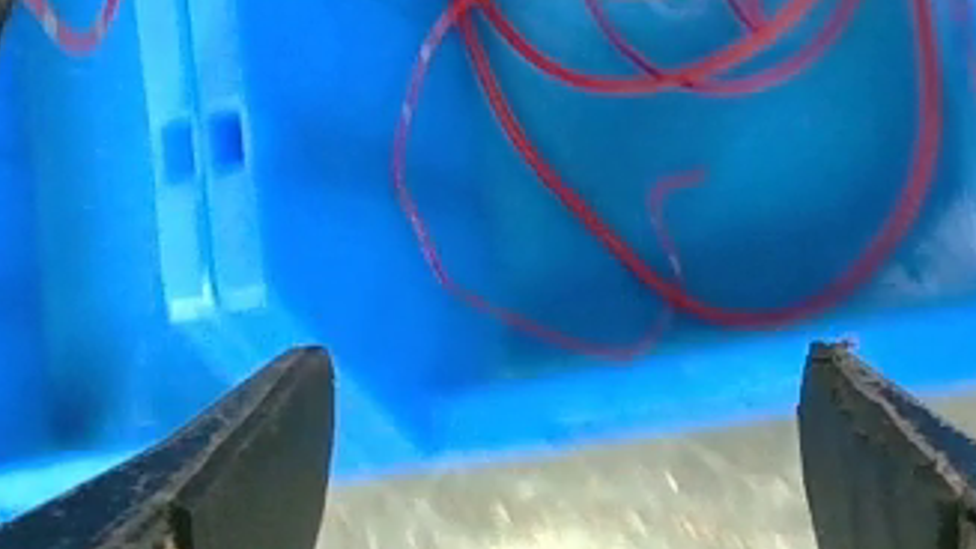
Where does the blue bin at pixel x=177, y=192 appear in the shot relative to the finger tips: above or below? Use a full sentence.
The blue bin at pixel x=177, y=192 appears above the finger tips in the shot.
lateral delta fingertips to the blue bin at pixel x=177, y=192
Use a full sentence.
With respect to the gripper tips, the lateral displacement of the blue bin is 7.2 cm to the left.
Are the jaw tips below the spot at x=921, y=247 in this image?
Yes.
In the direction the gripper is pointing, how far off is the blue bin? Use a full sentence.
The blue bin lies ahead of the gripper tips, along the gripper axis, by 6.6 cm.
